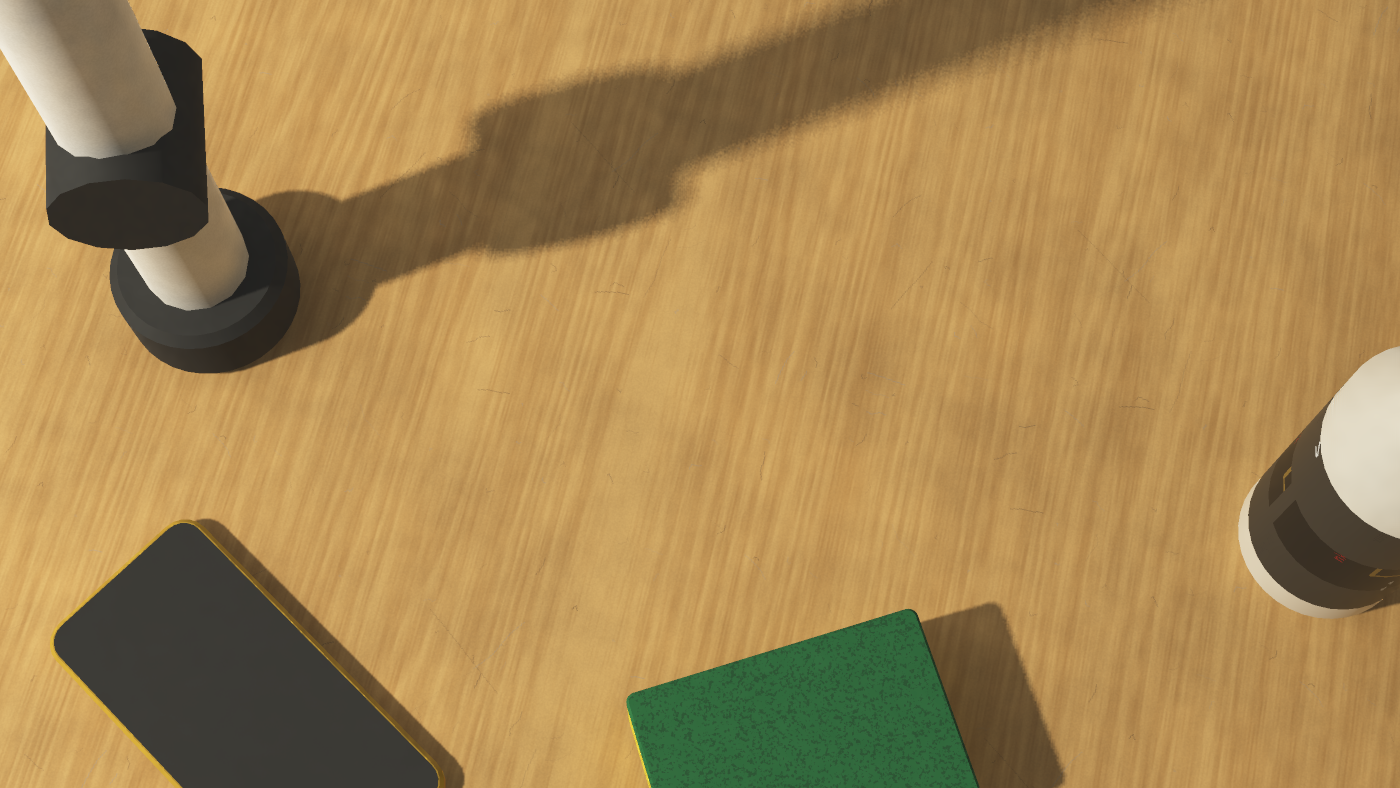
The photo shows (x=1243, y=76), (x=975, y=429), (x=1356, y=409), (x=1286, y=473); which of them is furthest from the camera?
(x=1243, y=76)

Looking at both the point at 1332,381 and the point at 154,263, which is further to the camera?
the point at 1332,381

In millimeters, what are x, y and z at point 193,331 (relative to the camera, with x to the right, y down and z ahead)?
(-198, -24, 761)

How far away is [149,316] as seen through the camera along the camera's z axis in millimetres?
764

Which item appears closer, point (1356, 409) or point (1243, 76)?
point (1356, 409)

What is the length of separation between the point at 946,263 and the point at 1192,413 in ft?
0.385

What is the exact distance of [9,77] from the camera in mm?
840

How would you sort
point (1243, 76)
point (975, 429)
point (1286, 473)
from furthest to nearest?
point (1243, 76)
point (975, 429)
point (1286, 473)

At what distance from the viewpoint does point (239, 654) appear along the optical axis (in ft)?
2.441

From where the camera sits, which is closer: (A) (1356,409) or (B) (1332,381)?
(A) (1356,409)

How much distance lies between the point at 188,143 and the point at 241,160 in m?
0.167

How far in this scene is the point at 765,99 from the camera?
838mm

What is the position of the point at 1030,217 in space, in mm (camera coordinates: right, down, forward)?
(139, -74, 820)

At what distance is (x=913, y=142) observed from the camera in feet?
2.729

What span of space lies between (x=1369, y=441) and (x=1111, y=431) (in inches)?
6.07

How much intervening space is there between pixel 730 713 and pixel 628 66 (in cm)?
29.3

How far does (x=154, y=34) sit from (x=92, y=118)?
0.191 feet

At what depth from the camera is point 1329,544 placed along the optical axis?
69.4 centimetres

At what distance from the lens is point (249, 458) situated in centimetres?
78.0

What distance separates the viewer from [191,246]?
28.27 inches

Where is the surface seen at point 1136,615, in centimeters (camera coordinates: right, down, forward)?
(17.0, 8.6, 76.0)

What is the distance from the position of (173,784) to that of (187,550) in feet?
0.296

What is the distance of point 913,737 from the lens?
711mm
